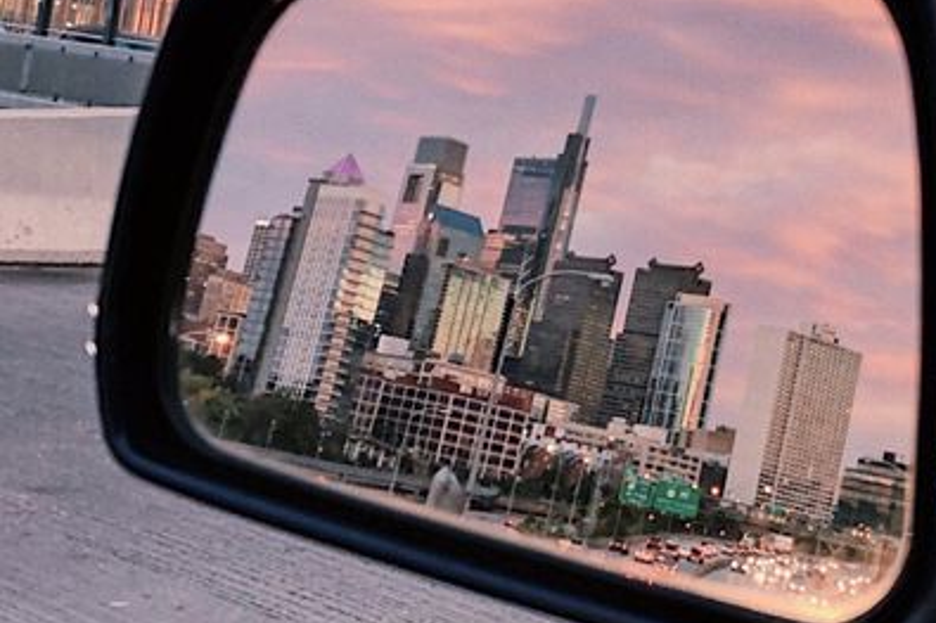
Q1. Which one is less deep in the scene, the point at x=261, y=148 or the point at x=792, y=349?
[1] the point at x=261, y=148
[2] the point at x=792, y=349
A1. [2] the point at x=792, y=349

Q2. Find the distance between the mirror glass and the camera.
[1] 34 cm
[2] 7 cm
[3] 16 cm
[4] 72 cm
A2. [4] 72 cm

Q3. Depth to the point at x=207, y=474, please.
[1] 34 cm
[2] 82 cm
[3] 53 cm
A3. [2] 82 cm

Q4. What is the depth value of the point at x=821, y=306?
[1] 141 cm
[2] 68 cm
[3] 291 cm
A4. [2] 68 cm

